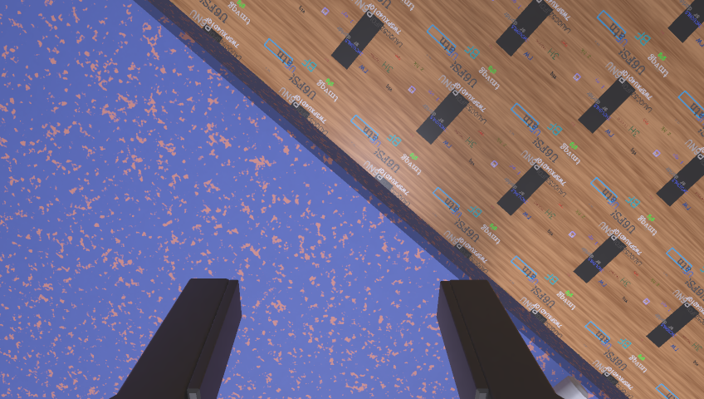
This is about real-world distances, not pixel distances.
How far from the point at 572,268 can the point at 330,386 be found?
892 mm

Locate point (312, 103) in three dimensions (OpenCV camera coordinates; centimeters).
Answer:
(-7.2, -17.5, 86.9)

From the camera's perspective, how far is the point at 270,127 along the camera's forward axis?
0.404ft

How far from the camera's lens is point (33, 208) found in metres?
0.131

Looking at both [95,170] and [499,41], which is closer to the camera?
[95,170]

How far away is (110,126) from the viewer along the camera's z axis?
12.5 cm

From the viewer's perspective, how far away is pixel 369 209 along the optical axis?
127 millimetres

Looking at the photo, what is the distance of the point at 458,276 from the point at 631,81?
871 millimetres

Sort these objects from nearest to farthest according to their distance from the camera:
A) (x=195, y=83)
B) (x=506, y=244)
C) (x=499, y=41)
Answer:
(x=195, y=83) → (x=499, y=41) → (x=506, y=244)

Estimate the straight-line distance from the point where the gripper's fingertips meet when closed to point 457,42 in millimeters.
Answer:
804

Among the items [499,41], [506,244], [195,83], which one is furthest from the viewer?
[506,244]

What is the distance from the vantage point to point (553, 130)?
0.859m

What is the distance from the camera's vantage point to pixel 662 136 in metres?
0.852

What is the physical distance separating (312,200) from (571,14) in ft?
2.786

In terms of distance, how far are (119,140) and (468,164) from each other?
80.5 centimetres

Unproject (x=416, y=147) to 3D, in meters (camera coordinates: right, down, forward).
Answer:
(0.119, -0.096, 0.877)

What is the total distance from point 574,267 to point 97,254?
36.78 inches

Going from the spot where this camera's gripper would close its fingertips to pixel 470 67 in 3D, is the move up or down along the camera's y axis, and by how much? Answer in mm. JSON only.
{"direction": "up", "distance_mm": 256}

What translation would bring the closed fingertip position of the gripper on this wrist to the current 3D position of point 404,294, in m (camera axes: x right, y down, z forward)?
(0.017, 0.004, 0.022)

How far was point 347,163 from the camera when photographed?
0.453 ft

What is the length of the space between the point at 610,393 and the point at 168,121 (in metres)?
0.151

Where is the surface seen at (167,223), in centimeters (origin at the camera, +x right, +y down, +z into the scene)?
(-5.1, 0.6, 13.0)

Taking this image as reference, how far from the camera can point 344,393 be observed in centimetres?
14.0

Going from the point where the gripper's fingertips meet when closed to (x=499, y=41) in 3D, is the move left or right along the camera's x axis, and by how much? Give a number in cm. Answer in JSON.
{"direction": "right", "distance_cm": 26.0}

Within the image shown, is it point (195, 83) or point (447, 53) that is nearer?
point (195, 83)

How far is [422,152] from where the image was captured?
879mm

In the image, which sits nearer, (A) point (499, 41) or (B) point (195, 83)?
(B) point (195, 83)
